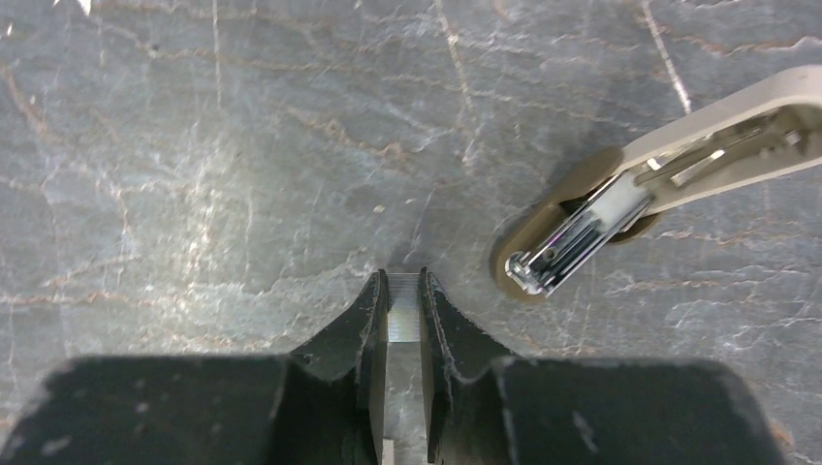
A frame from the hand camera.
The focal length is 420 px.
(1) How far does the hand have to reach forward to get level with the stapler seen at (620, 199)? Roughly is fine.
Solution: 2 cm.
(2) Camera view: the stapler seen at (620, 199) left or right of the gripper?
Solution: Right.
